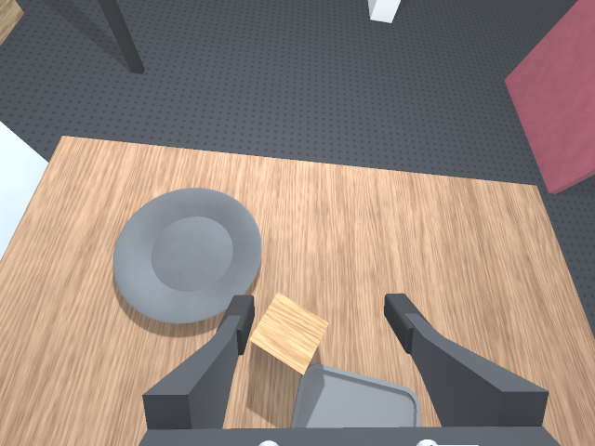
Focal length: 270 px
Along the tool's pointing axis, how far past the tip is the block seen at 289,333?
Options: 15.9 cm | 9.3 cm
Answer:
15.9 cm
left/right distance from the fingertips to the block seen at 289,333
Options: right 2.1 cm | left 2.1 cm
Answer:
left 2.1 cm
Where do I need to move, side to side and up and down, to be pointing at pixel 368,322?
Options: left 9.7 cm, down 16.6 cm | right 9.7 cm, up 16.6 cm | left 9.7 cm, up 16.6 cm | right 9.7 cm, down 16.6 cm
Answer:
right 9.7 cm, down 16.6 cm
